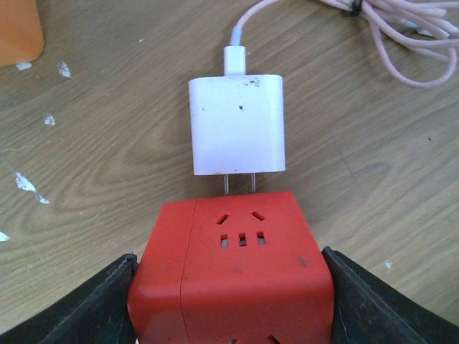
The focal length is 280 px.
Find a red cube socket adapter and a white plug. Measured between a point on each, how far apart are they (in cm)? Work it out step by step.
Red cube socket adapter: at (233, 271), depth ≈ 7.6 cm
White plug: at (237, 107), depth ≈ 12.0 cm
Offset in the image plane ≈ 5.5 cm
Depth offset = 12.0 - 7.6 = 4.4 cm
Total distance = √(offset in the image plane² + depth offset²) = √(5.5² + 4.4²) = 7.0 cm
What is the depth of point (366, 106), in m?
0.147
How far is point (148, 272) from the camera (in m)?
0.079
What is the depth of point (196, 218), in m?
0.105
